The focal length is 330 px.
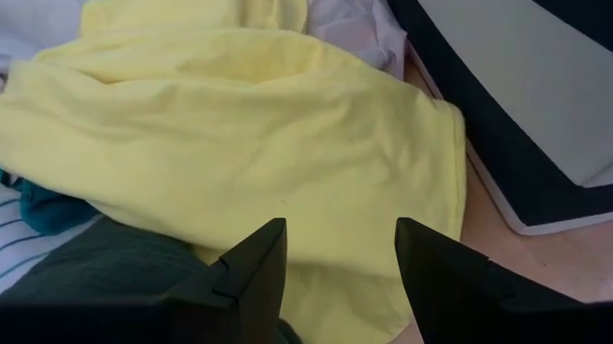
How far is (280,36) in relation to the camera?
24.4 cm

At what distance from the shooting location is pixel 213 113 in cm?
22.6

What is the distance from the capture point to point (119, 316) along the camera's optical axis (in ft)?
0.115

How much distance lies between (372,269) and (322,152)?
0.261 feet

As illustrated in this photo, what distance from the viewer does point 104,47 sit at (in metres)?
0.263

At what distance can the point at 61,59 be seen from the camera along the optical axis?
0.256 m

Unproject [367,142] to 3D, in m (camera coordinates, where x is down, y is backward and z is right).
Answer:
(-0.019, -0.218, 0.040)

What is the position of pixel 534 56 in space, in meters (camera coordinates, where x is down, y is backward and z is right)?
(-0.067, -0.189, 0.134)

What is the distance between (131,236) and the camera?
199mm

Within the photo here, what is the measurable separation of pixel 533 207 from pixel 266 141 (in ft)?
0.609

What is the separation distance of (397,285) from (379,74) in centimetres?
14.0

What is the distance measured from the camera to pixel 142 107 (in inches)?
8.87

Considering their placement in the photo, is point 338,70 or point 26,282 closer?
point 26,282

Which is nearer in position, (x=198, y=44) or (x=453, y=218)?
(x=453, y=218)

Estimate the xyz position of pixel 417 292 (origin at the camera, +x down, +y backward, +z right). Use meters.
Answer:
(0.032, -0.087, 0.030)

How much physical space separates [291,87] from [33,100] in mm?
185

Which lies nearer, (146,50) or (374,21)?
(146,50)

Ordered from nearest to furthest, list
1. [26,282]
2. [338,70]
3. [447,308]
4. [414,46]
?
[447,308] → [26,282] → [338,70] → [414,46]

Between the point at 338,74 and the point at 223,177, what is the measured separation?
0.105 m

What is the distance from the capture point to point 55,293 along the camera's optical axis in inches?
6.40

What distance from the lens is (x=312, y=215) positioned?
0.671 ft

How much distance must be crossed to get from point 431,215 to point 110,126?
223mm

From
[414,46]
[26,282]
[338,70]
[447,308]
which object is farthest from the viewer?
[414,46]
